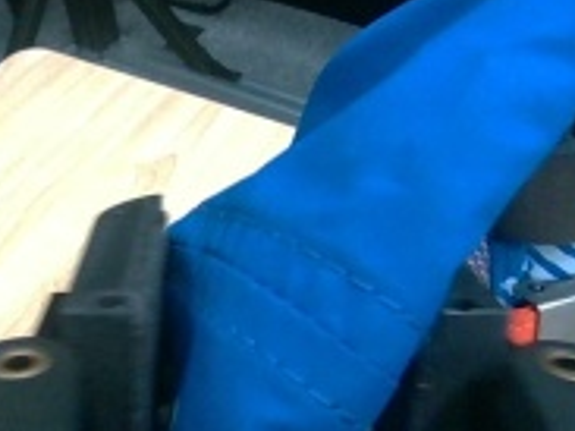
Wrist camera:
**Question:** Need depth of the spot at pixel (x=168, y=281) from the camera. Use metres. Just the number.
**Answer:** 0.083

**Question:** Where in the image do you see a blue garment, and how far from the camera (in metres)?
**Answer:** (x=344, y=313), 0.077 m

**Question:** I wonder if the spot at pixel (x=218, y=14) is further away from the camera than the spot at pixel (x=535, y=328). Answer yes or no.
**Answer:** Yes

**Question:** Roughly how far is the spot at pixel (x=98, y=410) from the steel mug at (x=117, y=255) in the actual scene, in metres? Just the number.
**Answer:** Not in frame

